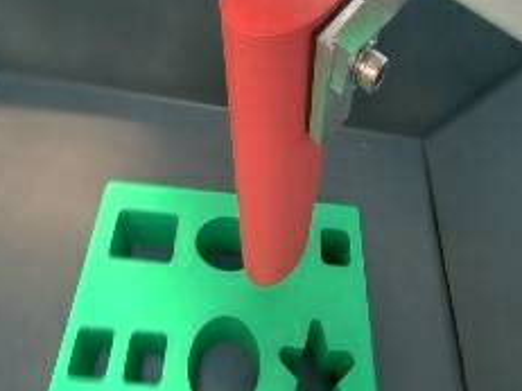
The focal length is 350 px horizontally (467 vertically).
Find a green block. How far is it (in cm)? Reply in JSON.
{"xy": [159, 290], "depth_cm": 27.2}
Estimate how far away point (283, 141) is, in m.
0.133
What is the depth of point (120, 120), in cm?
40.8
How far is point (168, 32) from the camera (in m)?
0.389
